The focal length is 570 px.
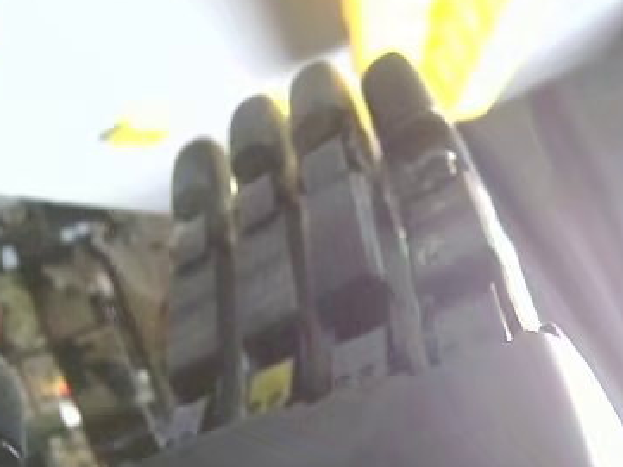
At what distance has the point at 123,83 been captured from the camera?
31.2cm

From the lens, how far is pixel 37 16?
0.779 ft

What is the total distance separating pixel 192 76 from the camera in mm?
342

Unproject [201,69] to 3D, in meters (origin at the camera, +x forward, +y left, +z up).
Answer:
(0.340, 0.064, 0.093)

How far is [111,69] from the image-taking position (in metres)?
0.295

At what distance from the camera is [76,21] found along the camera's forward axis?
0.251 meters

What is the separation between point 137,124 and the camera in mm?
359

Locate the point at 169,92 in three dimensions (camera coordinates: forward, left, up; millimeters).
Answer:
(344, 83, 82)

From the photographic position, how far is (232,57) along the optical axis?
34.3cm

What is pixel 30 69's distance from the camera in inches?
10.39

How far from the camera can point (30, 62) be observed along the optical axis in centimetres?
25.9
